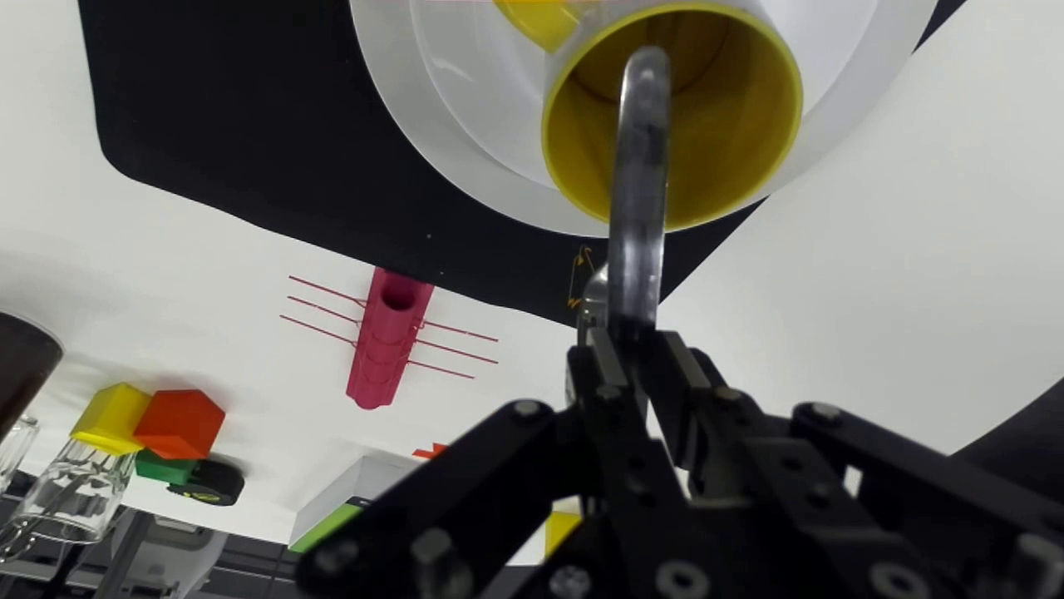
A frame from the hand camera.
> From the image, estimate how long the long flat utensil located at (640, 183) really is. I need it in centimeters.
7.6 centimeters
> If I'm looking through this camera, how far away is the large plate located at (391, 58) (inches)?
10.3 inches
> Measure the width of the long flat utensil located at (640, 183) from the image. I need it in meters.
0.015 meters
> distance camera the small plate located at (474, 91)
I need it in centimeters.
27.2 centimeters
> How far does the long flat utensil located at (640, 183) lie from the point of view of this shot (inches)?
6.2 inches
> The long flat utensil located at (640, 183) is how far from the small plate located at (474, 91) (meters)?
0.144 meters
